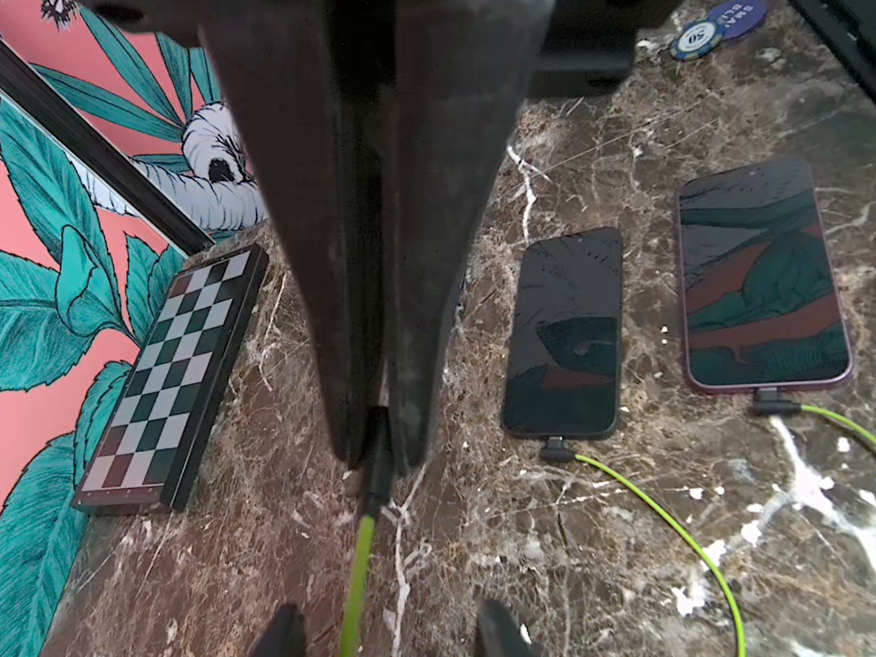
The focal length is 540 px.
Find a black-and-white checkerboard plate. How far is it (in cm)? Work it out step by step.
Pixel: (140, 471)
Endpoints: (124, 511), (245, 249)
Size in pixels = √((245 − 124)² + (511 − 249)²) = 289 px
Physical size ≈ 28.4 cm
Depth = focal length × physical size / size in pixels = 540 × 28.4 / 289 = 53.1 cm
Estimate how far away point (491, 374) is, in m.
0.383
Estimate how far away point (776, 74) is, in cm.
38.7
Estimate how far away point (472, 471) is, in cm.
35.0
